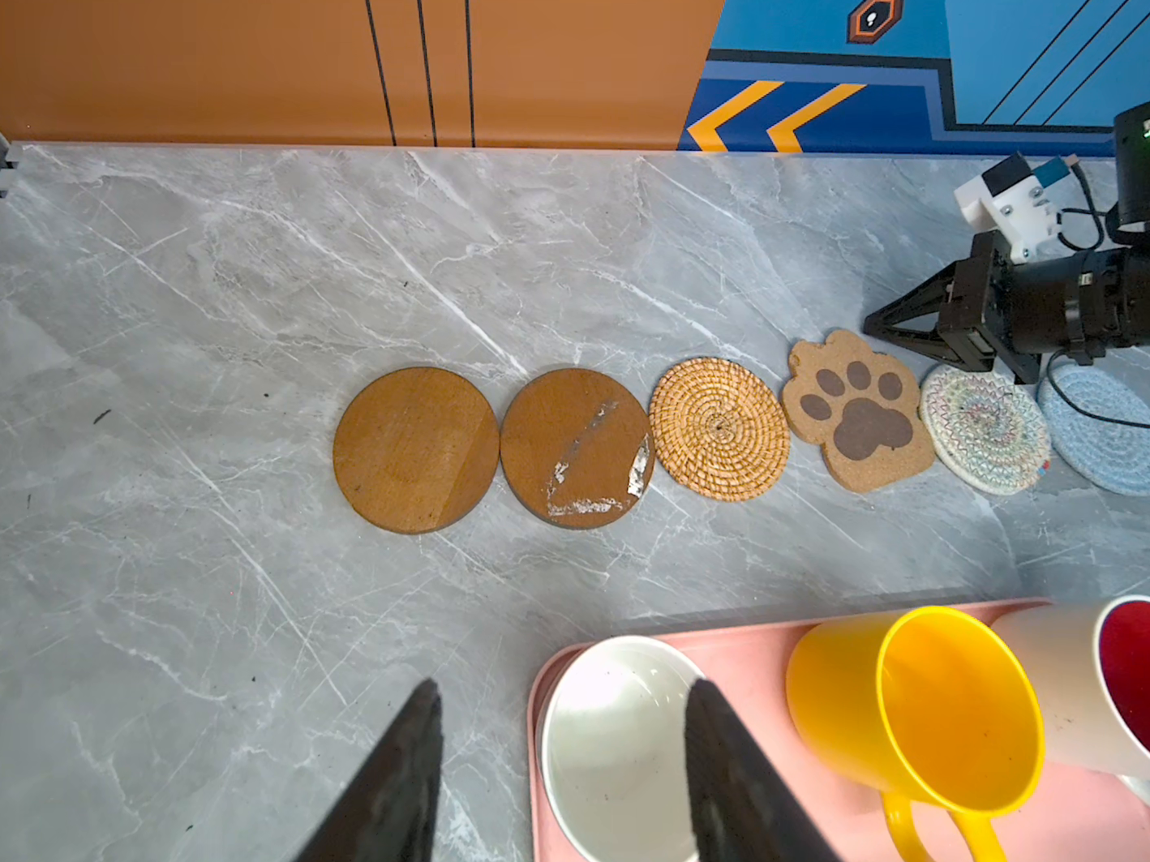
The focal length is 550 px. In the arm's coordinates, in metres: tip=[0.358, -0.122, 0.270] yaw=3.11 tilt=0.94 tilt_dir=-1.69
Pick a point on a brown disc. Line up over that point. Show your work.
Brown disc: pixel (415, 447)
Going straight down, the gripper lands at: (507, 706)
Offset right in the picture ~ -0.068 m
Offset up in the picture ~ 0.144 m
Picture right, in the arm's axes = (cos(yaw), sin(yaw)) = (cos(3.11), sin(3.11)) = (-1.000, 0.032)
Picture up, in the arm's axes = (-sin(yaw), cos(yaw)) = (-0.032, -1.000)
Move = offset right * picture right + offset up * picture up = -0.068 * (-1.000, 0.032) + 0.144 * (-0.032, -1.000) = (0.063, -0.146) m
Goal = tip + move = (0.358, -0.122) + (0.063, -0.146) = (0.421, -0.268) m
Distance to move = sqrt(0.063**2 + (-0.146)**2) = 0.159 m
Lined up to begin with (within 0.02 m)? 0.159 >= 0.02, so no
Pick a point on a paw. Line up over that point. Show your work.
Paw: pixel (847, 396)
Going straight down, the gripper lands at: (507, 706)
Offset right in the picture ~ 0.255 m
Offset up in the picture ~ 0.198 m
Picture right, in the arm's axes = (cos(yaw), sin(yaw)) = (cos(3.11), sin(3.11)) = (-1.000, 0.032)
Picture up, in the arm's axes = (-sin(yaw), cos(yaw)) = (-0.032, -1.000)
Move = offset right * picture right + offset up * picture up = 0.255 * (-1.000, 0.032) + 0.198 * (-0.032, -1.000) = (-0.261, -0.190) m
Goal = tip + move = (0.358, -0.122) + (-0.261, -0.190) = (0.097, -0.312) m
Distance to move = sqrt((-0.261)**2 + (-0.190)**2) = 0.323 m
Lined up to begin with (within 0.02 m)? 0.323 >= 0.02, so no
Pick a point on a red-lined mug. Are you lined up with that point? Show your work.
Red-lined mug: pixel (1145, 704)
Going straight down, the gripper lands at: (507, 706)
Offset right in the picture ~ 0.368 m
Offset up in the picture ~ -0.001 m
Picture right, in the arm's axes = (cos(yaw), sin(yaw)) = (cos(3.11), sin(3.11)) = (-1.000, 0.032)
Picture up, in the arm's axes = (-sin(yaw), cos(yaw)) = (-0.032, -1.000)
Move = offset right * picture right + offset up * picture up = 0.368 * (-1.000, 0.032) + (-0.001) * (-0.032, -1.000) = (-0.368, 0.013) m
Goal = tip + move = (0.358, -0.122) + (-0.368, 0.013) = (-0.010, -0.109) m
Distance to move = sqrt((-0.368)**2 + 0.013**2) = 0.368 m
Lined up (within 0.02 m)? 0.368 >= 0.02, so no
